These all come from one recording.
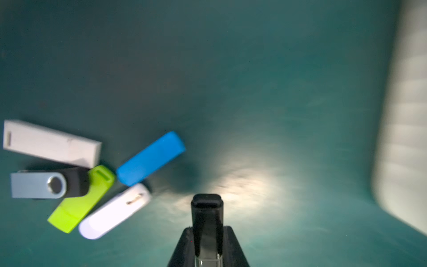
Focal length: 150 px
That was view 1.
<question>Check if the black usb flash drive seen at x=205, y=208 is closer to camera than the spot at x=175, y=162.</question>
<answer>Yes</answer>
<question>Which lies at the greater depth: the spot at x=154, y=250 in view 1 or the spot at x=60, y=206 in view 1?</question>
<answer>The spot at x=154, y=250 in view 1</answer>
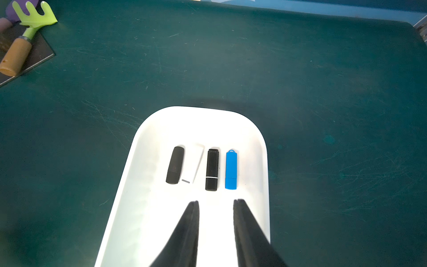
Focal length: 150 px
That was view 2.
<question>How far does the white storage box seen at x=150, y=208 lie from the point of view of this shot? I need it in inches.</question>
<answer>8.5 inches</answer>
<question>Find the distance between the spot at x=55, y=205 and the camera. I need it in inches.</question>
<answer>8.6 inches</answer>
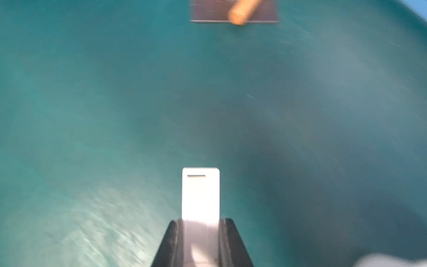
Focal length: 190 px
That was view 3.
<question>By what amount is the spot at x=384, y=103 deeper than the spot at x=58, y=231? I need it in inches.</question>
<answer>4.5 inches</answer>
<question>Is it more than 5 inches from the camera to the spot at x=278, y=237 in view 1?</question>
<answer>Yes</answer>
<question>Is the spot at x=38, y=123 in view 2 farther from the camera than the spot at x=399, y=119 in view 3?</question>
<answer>No</answer>
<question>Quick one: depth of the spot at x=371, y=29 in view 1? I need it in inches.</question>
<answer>4.6 inches</answer>
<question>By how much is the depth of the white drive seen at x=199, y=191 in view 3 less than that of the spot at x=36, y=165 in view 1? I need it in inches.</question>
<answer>0.9 inches</answer>
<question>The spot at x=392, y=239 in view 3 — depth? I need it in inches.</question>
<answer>10.6 inches</answer>
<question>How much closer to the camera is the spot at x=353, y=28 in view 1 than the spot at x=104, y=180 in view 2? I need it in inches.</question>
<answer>4.6 inches</answer>
